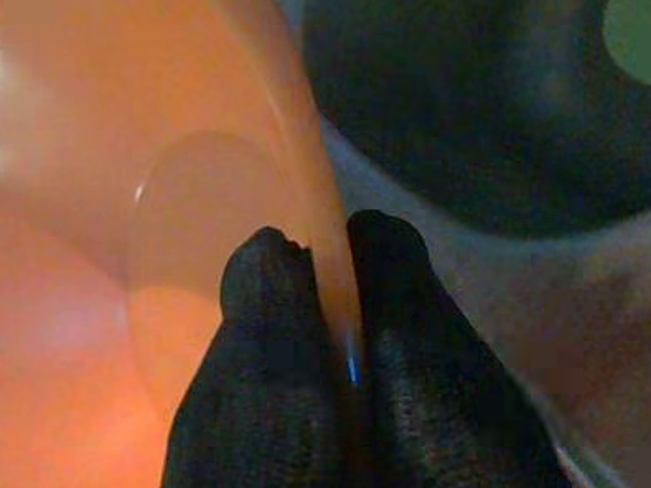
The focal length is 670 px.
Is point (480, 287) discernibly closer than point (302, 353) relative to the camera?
No

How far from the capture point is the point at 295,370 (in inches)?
2.59

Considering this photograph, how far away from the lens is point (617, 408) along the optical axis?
12.4 centimetres

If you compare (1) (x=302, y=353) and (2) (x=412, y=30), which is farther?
(2) (x=412, y=30)

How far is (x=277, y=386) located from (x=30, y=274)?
0.176 m

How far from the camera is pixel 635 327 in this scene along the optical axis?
12.3 centimetres

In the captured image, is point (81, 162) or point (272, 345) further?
point (81, 162)

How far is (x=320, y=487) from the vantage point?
0.058 metres

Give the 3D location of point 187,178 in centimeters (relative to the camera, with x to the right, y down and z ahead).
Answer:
(-3.6, -1.7, 17.0)

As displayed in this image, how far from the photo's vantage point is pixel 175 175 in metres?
0.174

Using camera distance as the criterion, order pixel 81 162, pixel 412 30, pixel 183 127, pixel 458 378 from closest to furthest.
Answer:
pixel 458 378 → pixel 183 127 → pixel 81 162 → pixel 412 30

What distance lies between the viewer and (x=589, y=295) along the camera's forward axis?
0.134 metres

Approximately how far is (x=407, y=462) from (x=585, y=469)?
80 millimetres

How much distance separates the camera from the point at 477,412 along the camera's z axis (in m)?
0.062

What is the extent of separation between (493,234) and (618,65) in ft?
0.786

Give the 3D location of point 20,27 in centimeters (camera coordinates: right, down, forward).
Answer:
(-8.2, -5.8, 16.8)

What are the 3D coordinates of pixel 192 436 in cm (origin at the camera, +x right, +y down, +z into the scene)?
(-1.3, 1.8, 6.3)

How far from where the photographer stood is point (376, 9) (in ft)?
1.285

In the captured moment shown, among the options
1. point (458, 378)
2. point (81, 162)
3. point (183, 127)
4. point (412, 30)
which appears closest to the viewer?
point (458, 378)

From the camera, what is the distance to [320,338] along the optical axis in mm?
71

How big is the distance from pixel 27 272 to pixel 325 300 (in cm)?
16.9

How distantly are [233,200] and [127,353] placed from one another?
3.23 inches

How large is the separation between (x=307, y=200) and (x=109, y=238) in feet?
0.460
